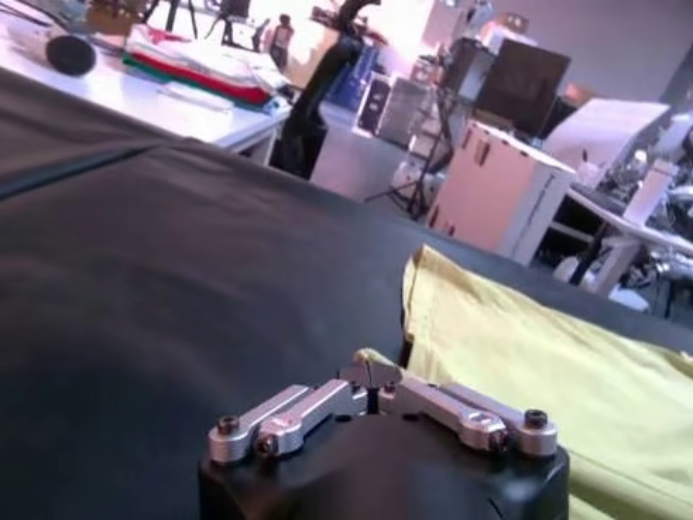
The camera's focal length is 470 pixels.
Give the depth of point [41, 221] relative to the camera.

Roughly 32.4 cm from the viewpoint.

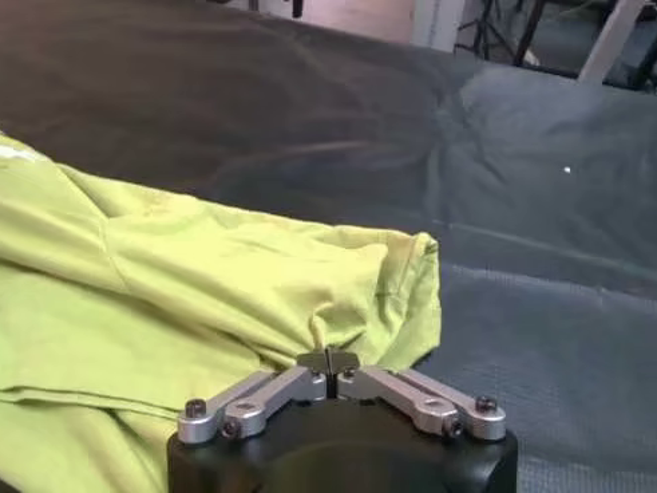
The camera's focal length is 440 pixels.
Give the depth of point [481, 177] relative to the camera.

Roughly 47.7 cm from the viewpoint.

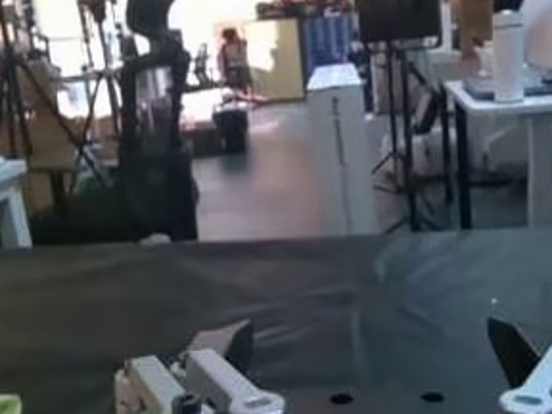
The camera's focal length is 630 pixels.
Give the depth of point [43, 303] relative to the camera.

Roughly 59.9 cm from the viewpoint.

